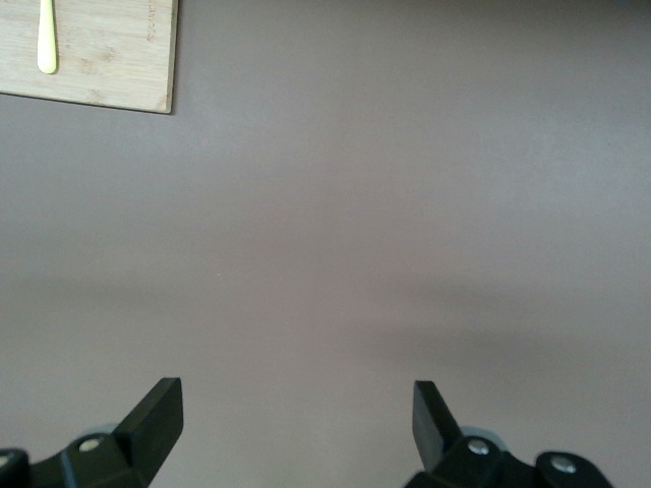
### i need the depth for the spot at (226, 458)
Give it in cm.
about 63.6 cm

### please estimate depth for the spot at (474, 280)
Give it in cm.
about 58.2 cm

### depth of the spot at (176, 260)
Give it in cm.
about 58.5 cm

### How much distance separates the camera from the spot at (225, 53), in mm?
about 536 mm

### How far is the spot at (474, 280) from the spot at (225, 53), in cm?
about 47.9 cm

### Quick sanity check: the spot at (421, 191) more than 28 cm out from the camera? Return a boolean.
true

